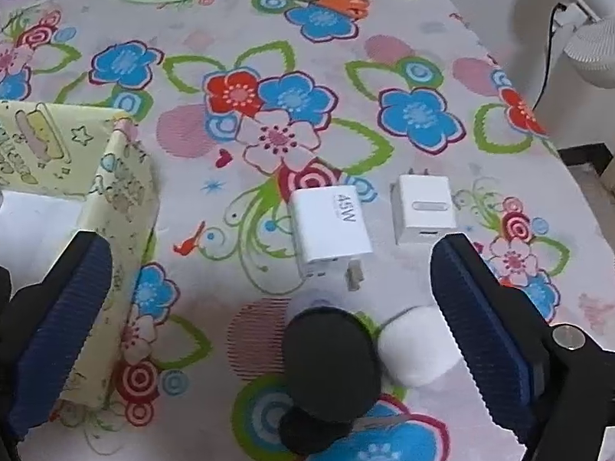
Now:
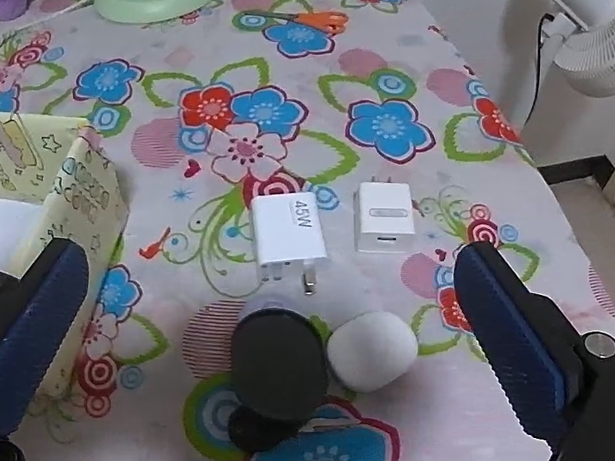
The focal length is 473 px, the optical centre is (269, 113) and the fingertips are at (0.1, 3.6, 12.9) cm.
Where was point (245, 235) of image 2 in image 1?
[284, 229]
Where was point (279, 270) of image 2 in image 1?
[325, 266]
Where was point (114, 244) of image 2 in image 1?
[146, 240]
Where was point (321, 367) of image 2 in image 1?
[373, 366]
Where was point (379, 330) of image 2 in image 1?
[424, 325]
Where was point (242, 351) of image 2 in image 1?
[294, 352]
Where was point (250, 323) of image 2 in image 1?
[300, 322]
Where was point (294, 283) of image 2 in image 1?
[337, 279]
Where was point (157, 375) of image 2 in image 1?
[201, 379]
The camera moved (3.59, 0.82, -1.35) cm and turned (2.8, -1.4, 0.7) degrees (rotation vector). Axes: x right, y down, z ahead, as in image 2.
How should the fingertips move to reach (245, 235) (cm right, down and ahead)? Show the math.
Same point in image 1: (284, 229)
Lens distortion: small
Corrected for the turn = (284, 229) rotated by (-2.8, 1.4, -0.7) degrees = (297, 254)
Disparity in x = 297 - 245 = 52 px
Pixels from centre = 297 - 269 = 28 px
Depth = (focal length * move right - pixels from centre * move ahead) / disparity = (473 * 3.59 - 28 * (-1.35)) / 52 = (1698.07 - (-37.8)) / 52 = 1735.87 / 52 = 33.4 cm
Right of the camera: about -1.7 cm
Down from the camera: about 8.8 cm
From the fingertips = (right, down, depth) - fingertips = (-1.7, 8.8, 33.4) - (0.1, 3.6, 12.9) = (-1.8, 5.2, 20.5) cm
Between the fingers? no
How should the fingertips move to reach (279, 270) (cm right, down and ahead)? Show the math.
Same point in image 1: (325, 266)
Lens distortion: small
Corrected for the turn = (325, 266) rotated by (-2.8, 1.4, -0.7) degrees = (340, 292)
Disparity in x = 340 - 279 = 61 px
Pixels from centre = 340 - 269 = 71 px
Depth = (focal length * move right - pixels from centre * move ahead) / disparity = (473 * 3.59 - 71 * (-1.35)) / 61 = (1698.07 - (-95.85)) / 61 = 1793.92 / 61 = 29.4 cm
Right of the camera: about 0.7 cm
Down from the camera: about 10.2 cm
From the fingertips = (right, down, depth) - fingertips = (0.7, 10.2, 29.4) - (0.1, 3.6, 12.9) = (0.6, 6.6, 16.5) cm
Between the fingers? no
